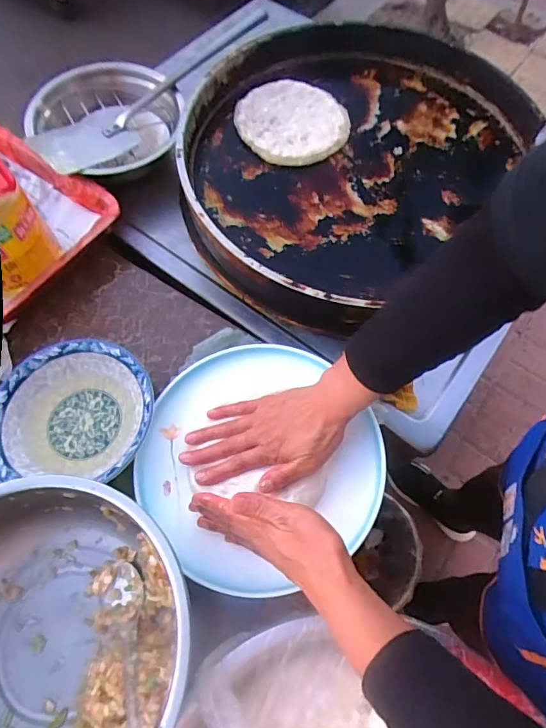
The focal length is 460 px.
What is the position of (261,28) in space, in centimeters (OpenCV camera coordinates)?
(-2.0, -58.0, 77.3)

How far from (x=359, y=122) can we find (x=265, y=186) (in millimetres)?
207

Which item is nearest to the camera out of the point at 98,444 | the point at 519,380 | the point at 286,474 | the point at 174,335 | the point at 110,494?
the point at 110,494

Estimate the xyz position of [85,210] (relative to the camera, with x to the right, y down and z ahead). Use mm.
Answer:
(-282, -230, 684)

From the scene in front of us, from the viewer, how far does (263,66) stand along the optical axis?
77.3 centimetres

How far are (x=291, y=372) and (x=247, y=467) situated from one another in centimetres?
12.0

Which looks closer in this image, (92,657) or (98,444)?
(92,657)

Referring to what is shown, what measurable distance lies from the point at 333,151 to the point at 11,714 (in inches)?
30.50

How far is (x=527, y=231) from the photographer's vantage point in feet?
0.90

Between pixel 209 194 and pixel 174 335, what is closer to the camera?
pixel 174 335

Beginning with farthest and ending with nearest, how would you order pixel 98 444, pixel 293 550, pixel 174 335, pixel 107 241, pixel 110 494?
pixel 107 241, pixel 174 335, pixel 98 444, pixel 110 494, pixel 293 550

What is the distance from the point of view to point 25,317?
2.017 ft

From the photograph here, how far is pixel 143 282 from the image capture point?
625 mm

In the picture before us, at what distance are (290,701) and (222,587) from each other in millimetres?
114

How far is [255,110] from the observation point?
72.1 cm

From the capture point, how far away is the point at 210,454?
492 mm

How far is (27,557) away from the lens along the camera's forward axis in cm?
47.9

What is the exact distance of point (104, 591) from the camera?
1.498ft

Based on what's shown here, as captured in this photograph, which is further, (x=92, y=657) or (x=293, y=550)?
(x=92, y=657)

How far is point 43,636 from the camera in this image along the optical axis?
454mm

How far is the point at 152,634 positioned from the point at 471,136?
822 millimetres

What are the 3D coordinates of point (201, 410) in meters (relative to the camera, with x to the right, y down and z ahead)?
(-0.081, 0.052, 0.523)

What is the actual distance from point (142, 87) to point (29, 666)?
2.625 feet
